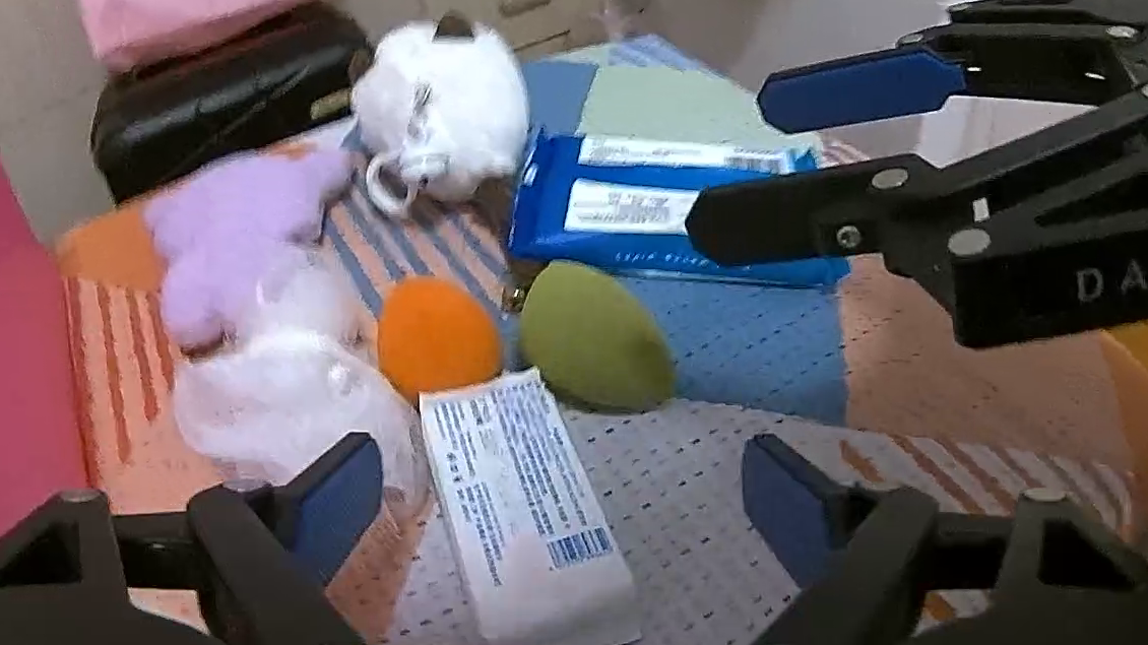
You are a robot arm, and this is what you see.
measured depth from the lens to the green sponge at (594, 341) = 237 mm.
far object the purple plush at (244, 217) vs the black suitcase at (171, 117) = The black suitcase.
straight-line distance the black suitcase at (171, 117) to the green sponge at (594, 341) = 689 mm.
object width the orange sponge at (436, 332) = 37 mm.
